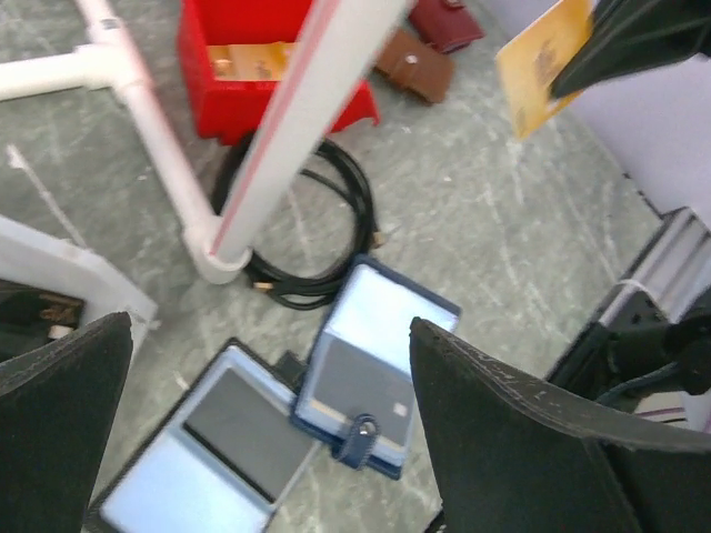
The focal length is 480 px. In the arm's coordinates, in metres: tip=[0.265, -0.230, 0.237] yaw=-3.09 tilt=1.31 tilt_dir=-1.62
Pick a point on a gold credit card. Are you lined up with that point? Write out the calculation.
Gold credit card: at (540, 50)
Going straight down, the gripper lands at: (176, 406)
Gap right in the image ≈ 0.152 m
Gap up in the image ≈ 0.174 m
Image right, in the arm's axes = (cos(yaw), sin(yaw)) = (cos(-3.09), sin(-3.09)) = (-0.999, -0.052)
Image up, in the arm's axes = (-sin(yaw), cos(yaw)) = (0.052, -0.999)
Move = gap right × image right + gap up × image up = 0.152 × (-0.999, -0.052) + 0.174 × (0.052, -0.999) = (-0.143, -0.182) m
Goal = tip + move = (0.265, -0.230) + (-0.143, -0.182) = (0.122, -0.412) m
Length of the move = √((-0.143)² + (-0.182)²) = 0.231 m
Lined up (within 0.02 m)? 0.231 ≥ 0.02, so no
